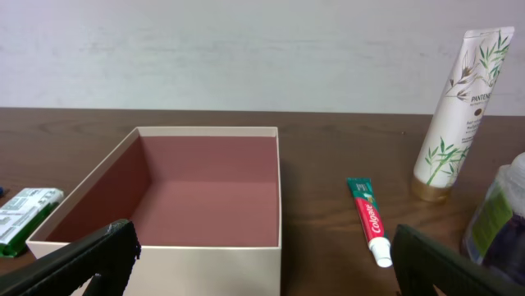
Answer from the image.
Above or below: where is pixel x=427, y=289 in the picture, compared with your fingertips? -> Below
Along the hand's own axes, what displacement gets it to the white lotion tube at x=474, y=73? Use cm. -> Right 21.8 cm, up 2.7 cm and forward 20.6 cm
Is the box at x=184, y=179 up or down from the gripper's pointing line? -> Down
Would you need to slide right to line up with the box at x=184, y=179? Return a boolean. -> False
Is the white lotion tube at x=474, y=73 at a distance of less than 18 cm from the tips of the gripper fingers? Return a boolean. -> False
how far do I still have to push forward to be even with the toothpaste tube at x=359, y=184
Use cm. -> 24.5 cm
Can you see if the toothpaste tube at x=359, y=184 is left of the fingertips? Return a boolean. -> False
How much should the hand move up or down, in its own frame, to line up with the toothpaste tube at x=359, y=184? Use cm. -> Down 13.1 cm
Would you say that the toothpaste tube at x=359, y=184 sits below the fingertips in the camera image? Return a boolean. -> False
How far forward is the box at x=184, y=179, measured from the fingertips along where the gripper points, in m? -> 0.268 m
